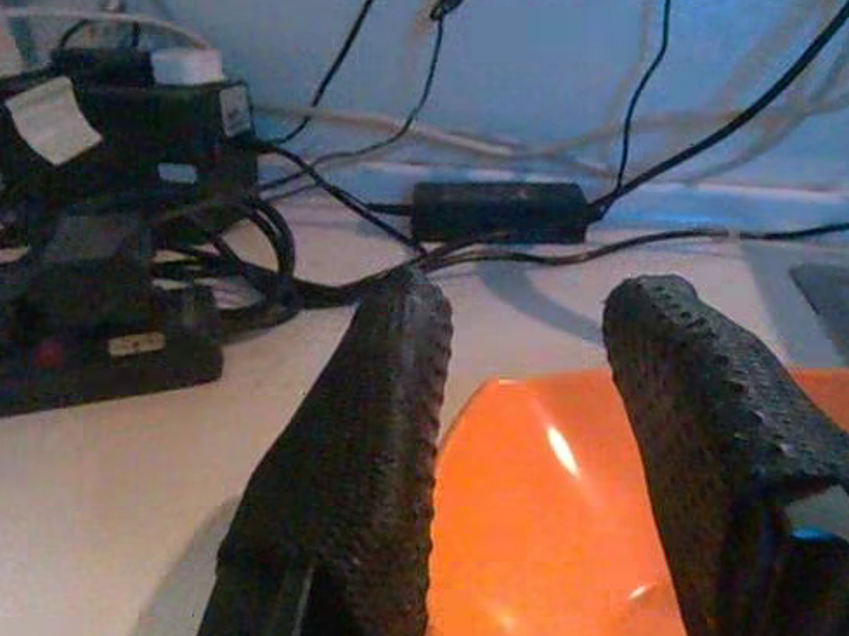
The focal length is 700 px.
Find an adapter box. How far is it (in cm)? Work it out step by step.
Location: (496, 208)
Endpoints: (409, 212), (602, 212)
Size in the image = 602 - 409 = 193 px
Physical size ≈ 14.3 cm
Depth = focal length * physical size / size in the image = 700 * 14.3 / 193 = 51.9 cm
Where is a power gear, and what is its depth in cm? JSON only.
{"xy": [45, 116], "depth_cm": 44.7}
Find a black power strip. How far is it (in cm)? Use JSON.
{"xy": [64, 337], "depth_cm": 33.1}
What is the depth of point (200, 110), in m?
0.483
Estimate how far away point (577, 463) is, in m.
0.227
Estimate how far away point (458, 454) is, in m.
0.201
